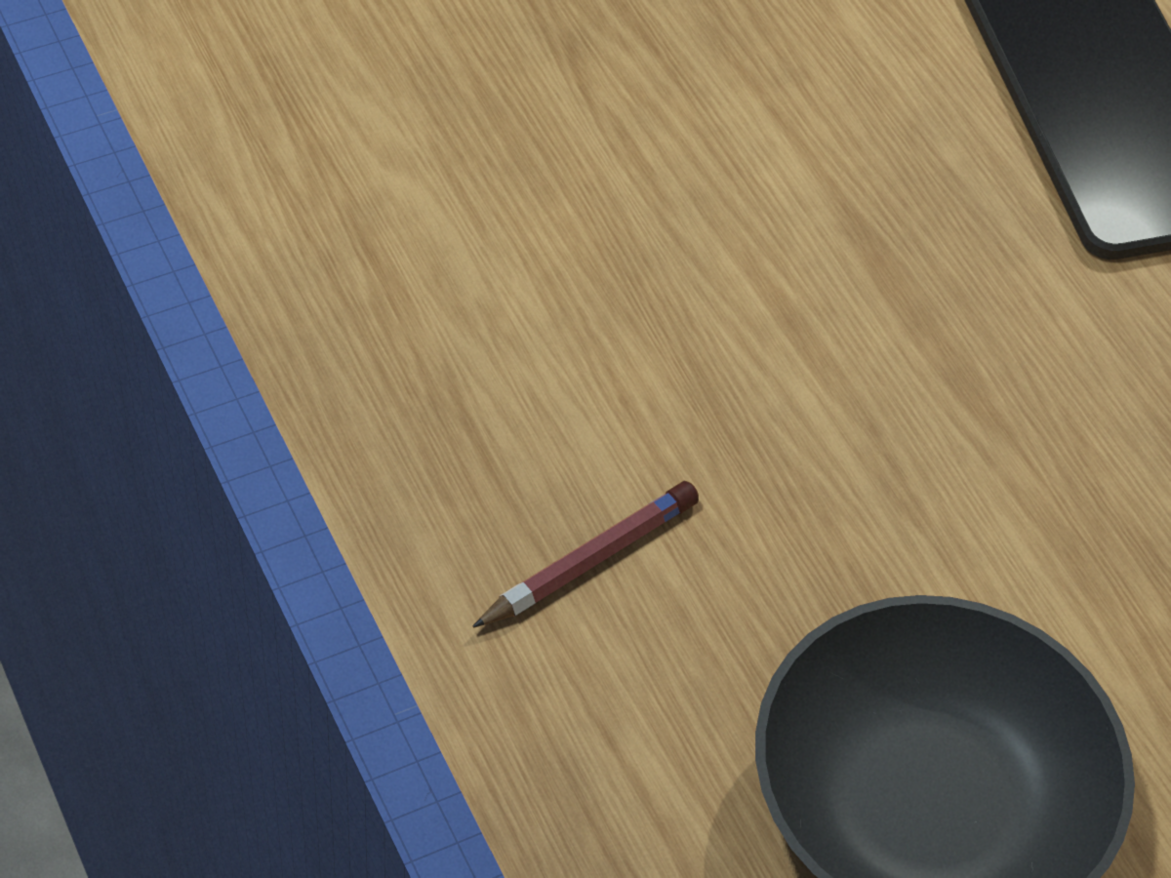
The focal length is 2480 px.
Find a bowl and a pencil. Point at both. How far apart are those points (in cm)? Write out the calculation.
Bowl: at (942, 748), depth: about 76.3 cm
Pencil: at (591, 553), depth: about 79.1 cm
Gap in the image plane: about 12.3 cm
Depth gap = 79.1 - 76.3 = 2.8 cm
Distance = sqrt(gap in the image plane^2 + depth gap^2) = sqrt(12.3^2 + 2.8^2) = 12.6 cm
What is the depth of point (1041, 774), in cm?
75.7
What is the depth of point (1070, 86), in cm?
92.4
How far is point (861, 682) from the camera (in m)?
0.768
